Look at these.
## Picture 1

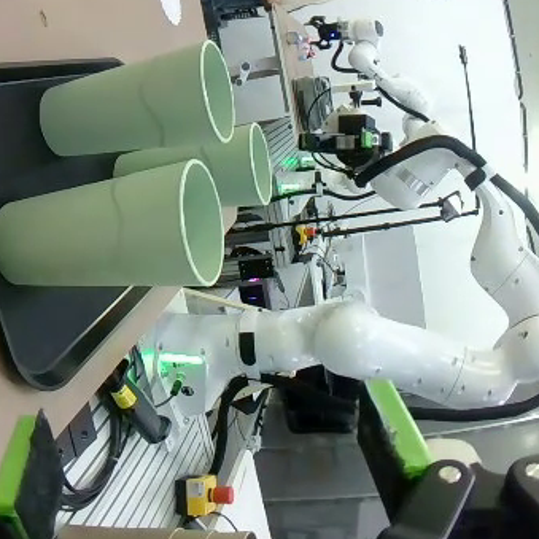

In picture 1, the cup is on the left.
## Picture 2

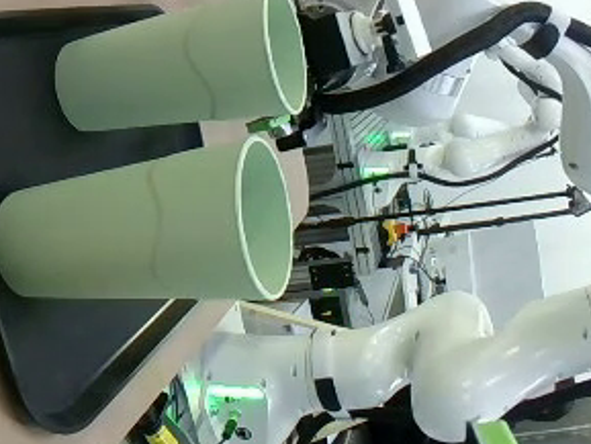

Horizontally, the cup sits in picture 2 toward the left.
